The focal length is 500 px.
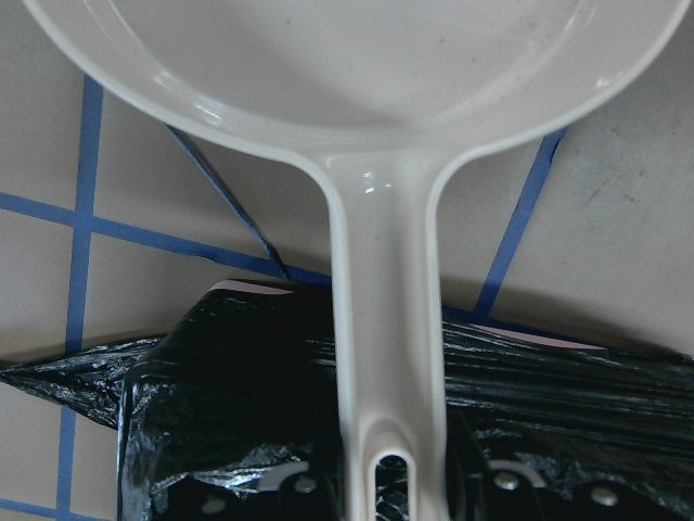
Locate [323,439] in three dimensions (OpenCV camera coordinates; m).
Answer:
(-0.007, 0.046, 0.132)

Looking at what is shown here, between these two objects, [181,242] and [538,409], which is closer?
[538,409]

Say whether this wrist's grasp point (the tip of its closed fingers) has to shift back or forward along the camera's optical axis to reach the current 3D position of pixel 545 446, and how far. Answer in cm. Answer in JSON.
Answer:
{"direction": "forward", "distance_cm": 2.8}

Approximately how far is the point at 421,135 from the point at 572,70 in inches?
2.28

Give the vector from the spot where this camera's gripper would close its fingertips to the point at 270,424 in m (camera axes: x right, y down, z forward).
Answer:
(-0.041, 0.000, 0.018)

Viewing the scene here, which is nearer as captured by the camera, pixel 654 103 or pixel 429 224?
pixel 429 224

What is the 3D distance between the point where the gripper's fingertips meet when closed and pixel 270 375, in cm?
6.5

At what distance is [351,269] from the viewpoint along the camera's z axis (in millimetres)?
139

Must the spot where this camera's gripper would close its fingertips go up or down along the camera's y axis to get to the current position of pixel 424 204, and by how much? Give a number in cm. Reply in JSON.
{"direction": "up", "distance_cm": 7.4}

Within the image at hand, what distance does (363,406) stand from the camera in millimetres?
138

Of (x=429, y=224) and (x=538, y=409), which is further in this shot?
(x=538, y=409)

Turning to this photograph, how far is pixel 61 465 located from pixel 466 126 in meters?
0.35

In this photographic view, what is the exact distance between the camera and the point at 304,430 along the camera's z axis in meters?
0.18

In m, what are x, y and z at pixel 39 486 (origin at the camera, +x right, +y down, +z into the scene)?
(-0.219, 0.158, 0.352)

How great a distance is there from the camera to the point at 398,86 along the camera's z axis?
19.5 centimetres

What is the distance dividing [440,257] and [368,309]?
6.23 inches

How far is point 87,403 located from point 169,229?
0.13 metres

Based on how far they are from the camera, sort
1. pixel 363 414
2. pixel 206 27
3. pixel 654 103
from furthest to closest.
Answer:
pixel 654 103
pixel 206 27
pixel 363 414

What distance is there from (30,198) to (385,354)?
240mm

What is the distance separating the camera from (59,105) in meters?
0.26

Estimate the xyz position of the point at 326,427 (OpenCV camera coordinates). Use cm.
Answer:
(-0.6, 4.5, 13.8)

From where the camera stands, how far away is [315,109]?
19.1 cm

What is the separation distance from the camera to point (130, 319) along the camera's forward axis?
30.4cm

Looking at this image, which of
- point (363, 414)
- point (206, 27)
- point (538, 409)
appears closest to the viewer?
point (363, 414)

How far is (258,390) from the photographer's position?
7.70 inches

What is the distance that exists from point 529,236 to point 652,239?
0.07 metres

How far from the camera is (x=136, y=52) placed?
169mm
